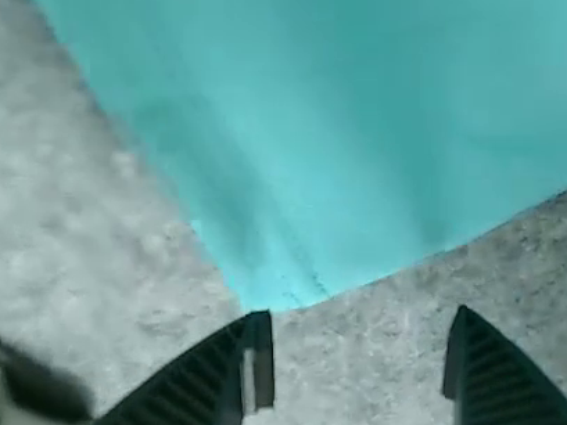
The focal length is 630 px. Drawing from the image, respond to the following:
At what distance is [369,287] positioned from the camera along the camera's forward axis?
150mm

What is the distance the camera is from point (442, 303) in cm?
15.7

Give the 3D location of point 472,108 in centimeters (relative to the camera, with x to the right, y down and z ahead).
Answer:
(3.7, -2.0, 12.3)

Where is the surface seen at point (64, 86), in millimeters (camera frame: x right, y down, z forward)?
(-37, -21, 107)

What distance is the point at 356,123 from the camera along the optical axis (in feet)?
0.40

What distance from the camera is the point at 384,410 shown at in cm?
18.7

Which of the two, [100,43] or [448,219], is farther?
[448,219]

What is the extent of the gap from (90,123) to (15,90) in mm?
13

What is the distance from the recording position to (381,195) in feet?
0.44

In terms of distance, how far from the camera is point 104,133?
113mm

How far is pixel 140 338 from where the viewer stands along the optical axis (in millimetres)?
150

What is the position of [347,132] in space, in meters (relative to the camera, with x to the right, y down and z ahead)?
(0.012, -0.016, 0.123)

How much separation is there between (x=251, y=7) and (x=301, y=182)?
0.04m

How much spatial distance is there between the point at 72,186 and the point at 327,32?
0.06 meters

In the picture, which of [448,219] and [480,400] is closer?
[480,400]

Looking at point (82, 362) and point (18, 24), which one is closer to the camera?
point (18, 24)

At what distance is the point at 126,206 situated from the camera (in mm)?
124

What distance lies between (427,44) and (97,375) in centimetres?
11.0

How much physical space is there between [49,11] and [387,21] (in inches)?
2.20

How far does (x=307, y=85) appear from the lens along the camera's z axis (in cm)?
11.6
